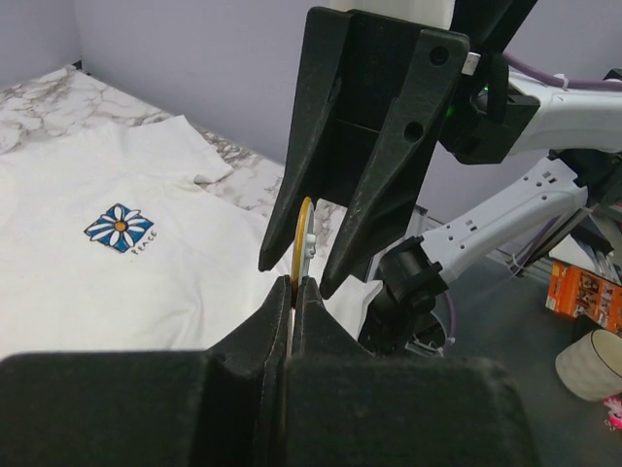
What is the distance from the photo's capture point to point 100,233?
546 mm

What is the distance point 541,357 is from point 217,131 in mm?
781

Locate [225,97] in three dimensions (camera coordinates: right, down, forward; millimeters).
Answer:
(-184, -295, 798)

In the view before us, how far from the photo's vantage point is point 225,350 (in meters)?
0.078

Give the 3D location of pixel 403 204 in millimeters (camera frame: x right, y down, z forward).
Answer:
(46, -17, 193)

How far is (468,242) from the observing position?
1.547ft

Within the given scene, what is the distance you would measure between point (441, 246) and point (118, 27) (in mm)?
771

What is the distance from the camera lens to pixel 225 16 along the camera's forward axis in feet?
2.281

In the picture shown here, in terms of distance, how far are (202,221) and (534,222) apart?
47.5cm

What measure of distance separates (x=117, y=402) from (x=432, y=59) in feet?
0.573

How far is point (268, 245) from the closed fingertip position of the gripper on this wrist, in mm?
26

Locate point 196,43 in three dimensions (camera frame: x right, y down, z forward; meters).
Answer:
(-0.230, -0.383, 0.743)

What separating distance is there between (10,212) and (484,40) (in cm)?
60.8

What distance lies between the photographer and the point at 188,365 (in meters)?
0.034

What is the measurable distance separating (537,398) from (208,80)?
32.76 inches

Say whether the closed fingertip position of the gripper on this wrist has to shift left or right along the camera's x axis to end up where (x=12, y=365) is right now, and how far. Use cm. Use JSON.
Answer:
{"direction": "left", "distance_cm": 2.0}

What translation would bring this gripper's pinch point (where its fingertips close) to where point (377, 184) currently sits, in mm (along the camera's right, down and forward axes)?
(34, -42, 16)

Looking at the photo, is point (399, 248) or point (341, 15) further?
point (399, 248)

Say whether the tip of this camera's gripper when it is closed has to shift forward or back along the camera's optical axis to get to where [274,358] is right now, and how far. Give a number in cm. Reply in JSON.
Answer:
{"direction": "back", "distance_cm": 7.6}

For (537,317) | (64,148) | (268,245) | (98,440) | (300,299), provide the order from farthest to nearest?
(537,317) > (64,148) > (268,245) > (300,299) > (98,440)

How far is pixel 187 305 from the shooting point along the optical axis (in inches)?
20.10

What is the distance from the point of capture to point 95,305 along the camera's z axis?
1.548 ft

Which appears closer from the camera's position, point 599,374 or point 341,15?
point 341,15

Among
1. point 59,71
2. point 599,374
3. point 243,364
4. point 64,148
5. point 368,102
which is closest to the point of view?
point 243,364

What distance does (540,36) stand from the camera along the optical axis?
0.597 meters

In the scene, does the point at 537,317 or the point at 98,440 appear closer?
the point at 98,440

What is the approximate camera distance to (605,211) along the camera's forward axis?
1110mm
